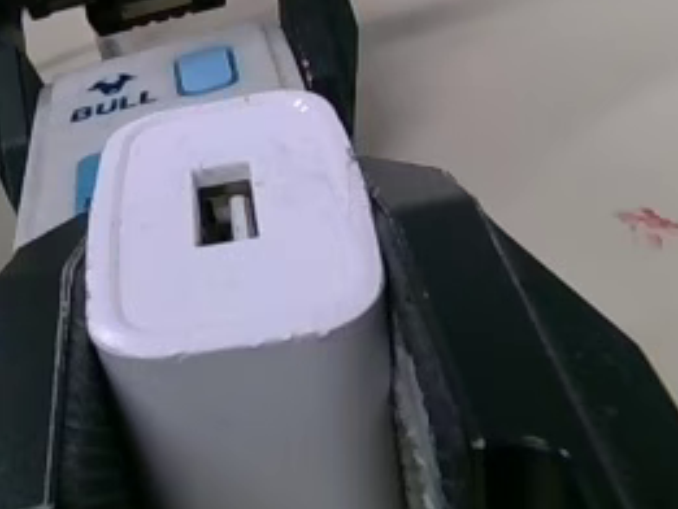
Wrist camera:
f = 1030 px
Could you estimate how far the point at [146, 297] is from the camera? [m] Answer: 0.074
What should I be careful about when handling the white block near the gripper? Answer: keep it away from water
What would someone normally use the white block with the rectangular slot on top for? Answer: charging electronic devices
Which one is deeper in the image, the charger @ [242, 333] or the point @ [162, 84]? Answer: point @ [162, 84]
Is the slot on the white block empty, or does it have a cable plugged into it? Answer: The slot is empty, with no cable plugged in.
